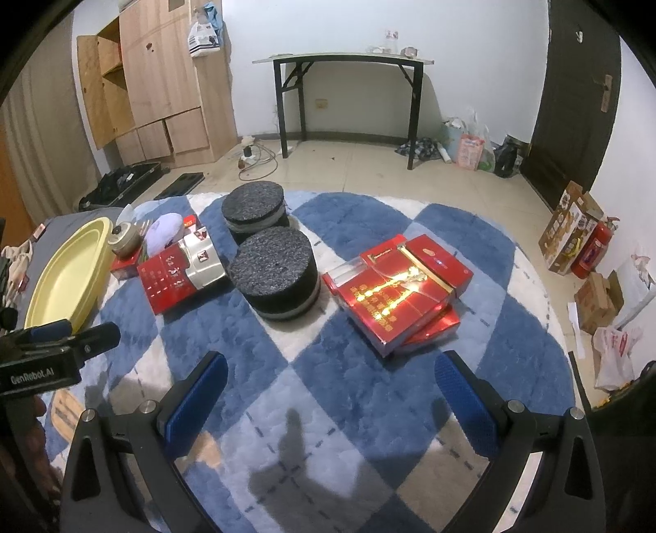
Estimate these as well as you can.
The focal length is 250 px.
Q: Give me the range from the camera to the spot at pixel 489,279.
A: About 21.9 centimeters from the camera.
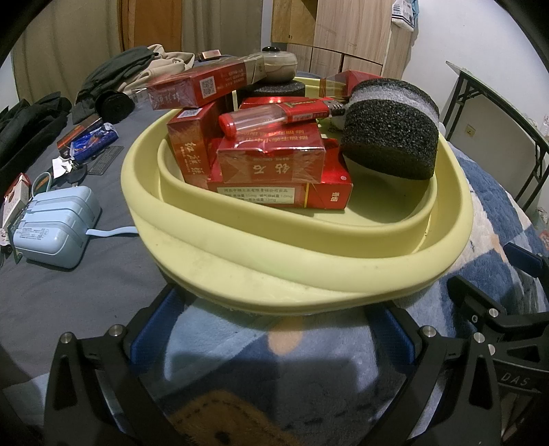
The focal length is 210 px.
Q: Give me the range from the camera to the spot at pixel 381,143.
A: About 8.9 centimeters from the camera.
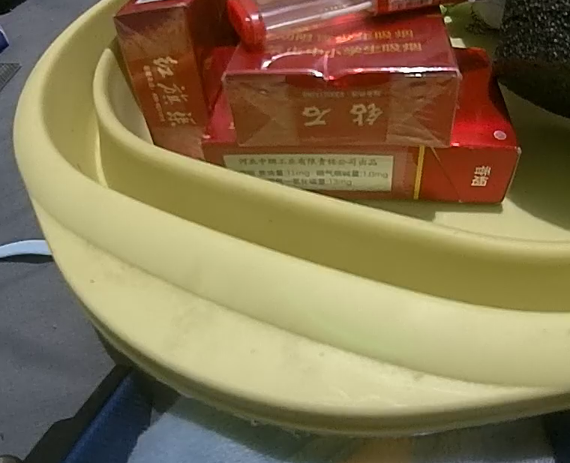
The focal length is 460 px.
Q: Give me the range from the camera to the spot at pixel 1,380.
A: About 10.6 centimeters from the camera.
